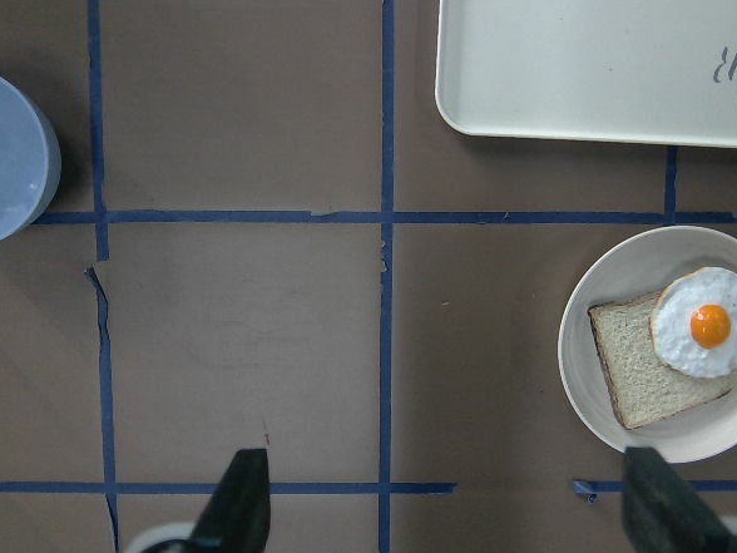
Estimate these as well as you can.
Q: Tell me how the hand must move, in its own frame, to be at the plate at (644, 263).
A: 194 mm to the right, 12 mm up and 333 mm forward.
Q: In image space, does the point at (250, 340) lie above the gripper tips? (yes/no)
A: Yes.
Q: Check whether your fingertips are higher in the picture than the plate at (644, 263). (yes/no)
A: No.
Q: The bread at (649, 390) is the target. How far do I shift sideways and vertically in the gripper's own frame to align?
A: 198 mm to the right and 94 mm down.
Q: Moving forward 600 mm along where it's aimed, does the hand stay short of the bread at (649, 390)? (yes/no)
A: No.
